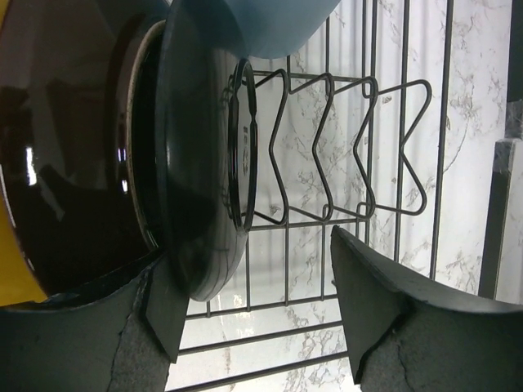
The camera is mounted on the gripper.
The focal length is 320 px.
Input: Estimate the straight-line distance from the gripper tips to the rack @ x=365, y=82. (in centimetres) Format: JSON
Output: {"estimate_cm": 18.8}
